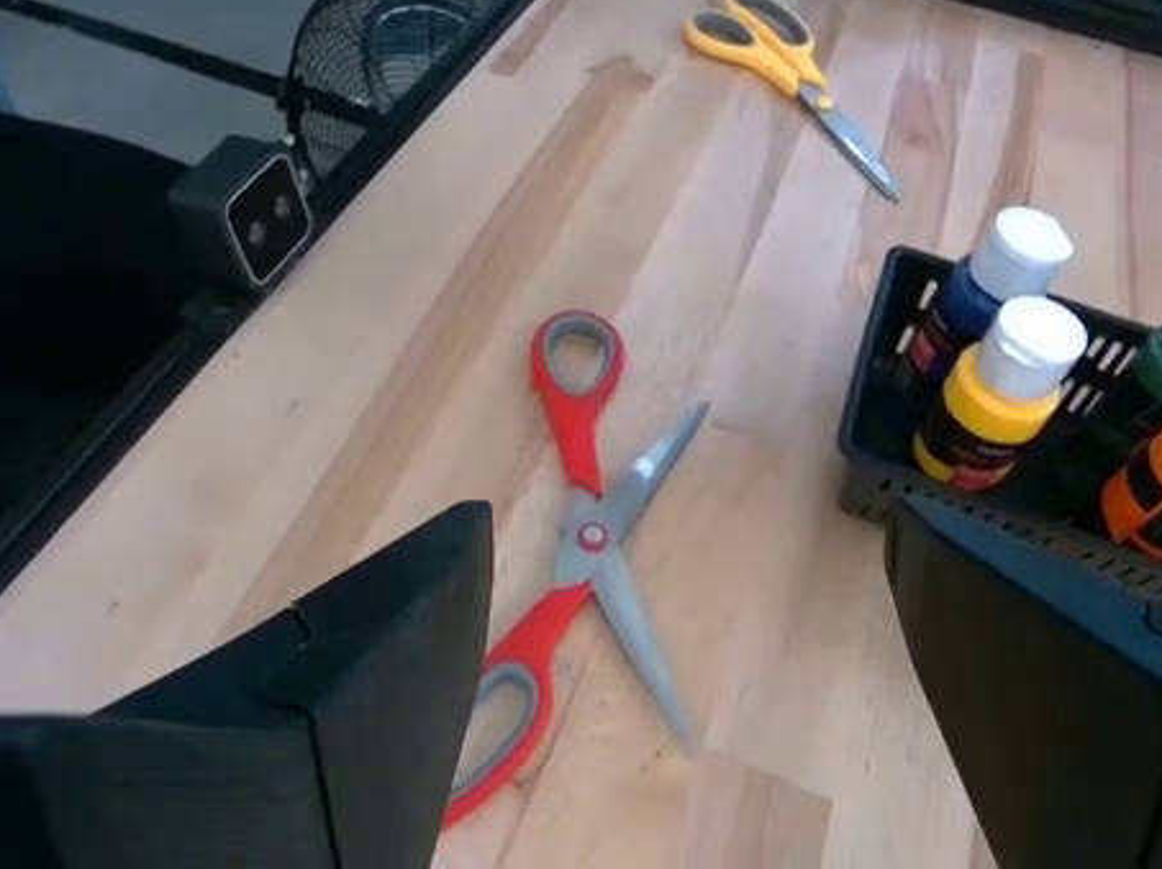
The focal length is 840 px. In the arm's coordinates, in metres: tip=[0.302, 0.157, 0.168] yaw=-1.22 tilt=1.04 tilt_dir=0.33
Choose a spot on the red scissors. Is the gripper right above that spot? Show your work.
Red scissors: at (588, 572)
Where the gripper would land: (639, 838)
Error right in the picture ≈ -0.018 m
Error up in the picture ≈ 0.082 m
Picture right, in the arm's axes = (cos(yaw), sin(yaw)) = (cos(-1.22), sin(-1.22)) = (0.344, -0.939)
Picture up, in the arm's axes = (-sin(yaw), cos(yaw)) = (0.939, 0.344)
Move = error right × picture right + error up × picture up = -0.018 × (0.344, -0.939) + 0.082 × (0.939, 0.344) = (0.071, 0.045) m
Target = tip + move = (0.302, 0.157) + (0.071, 0.045) = (0.373, 0.202) m
Distance to move = √(0.071² + 0.045²) = 0.084 m
Lined up (within 0.02 m)? 0.084 ≥ 0.02, so no
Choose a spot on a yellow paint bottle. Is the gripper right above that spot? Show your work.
Yellow paint bottle: at (991, 411)
Where the gripper would land: (639, 838)
Error right in the picture ≈ 0.106 m
Error up in the picture ≈ 0.107 m
Picture right, in the arm's axes = (cos(yaw), sin(yaw)) = (cos(-1.22), sin(-1.22)) = (0.344, -0.939)
Picture up, in the arm's axes = (-sin(yaw), cos(yaw)) = (0.939, 0.344)
Move = error right × picture right + error up × picture up = 0.106 × (0.344, -0.939) + 0.107 × (0.939, 0.344) = (0.137, -0.063) m
Target = tip + move = (0.302, 0.157) + (0.137, -0.063) = (0.439, 0.094) m
Distance to move = √(0.137² + (-0.063)²) = 0.151 m
Lined up (within 0.02 m)? 0.151 ≥ 0.02, so no
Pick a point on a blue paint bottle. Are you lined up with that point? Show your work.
Blue paint bottle: at (1027, 249)
Where the gripper would land: (639, 838)
Error right in the picture ≈ 0.122 m
Error up in the picture ≈ 0.157 m
Picture right, in the arm's axes = (cos(yaw), sin(yaw)) = (cos(-1.22), sin(-1.22)) = (0.344, -0.939)
Picture up, in the arm's axes = (-sin(yaw), cos(yaw)) = (0.939, 0.344)
Move = error right × picture right + error up × picture up = 0.122 × (0.344, -0.939) + 0.157 × (0.939, 0.344) = (0.189, -0.061) m
Target = tip + move = (0.302, 0.157) + (0.189, -0.061) = (0.491, 0.096) m
Distance to move = √(0.189² + (-0.061)²) = 0.199 m
Lined up (within 0.02 m)? 0.199 ≥ 0.02, so no
